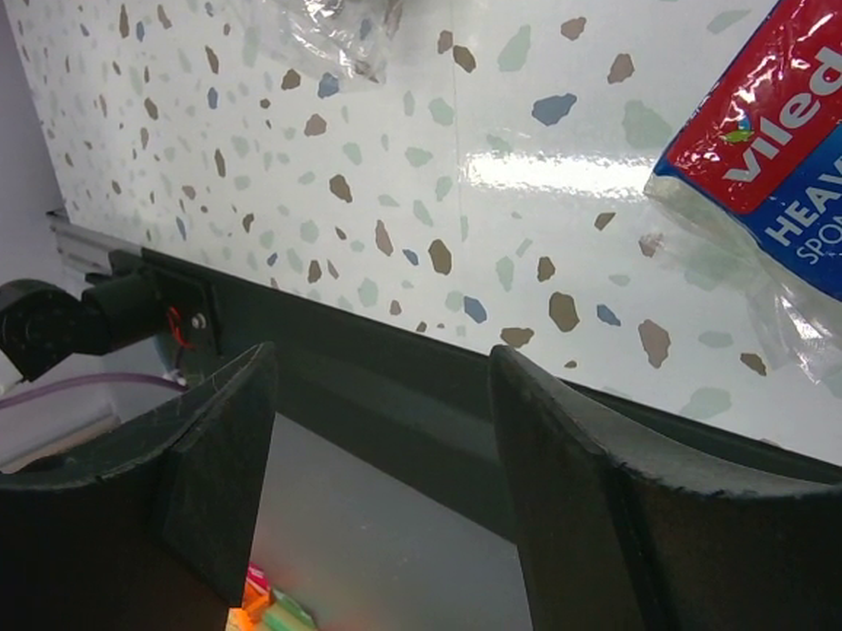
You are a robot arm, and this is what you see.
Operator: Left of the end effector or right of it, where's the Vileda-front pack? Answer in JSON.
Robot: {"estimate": "right"}
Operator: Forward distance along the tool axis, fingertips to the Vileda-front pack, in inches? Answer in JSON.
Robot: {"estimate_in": 1.0}
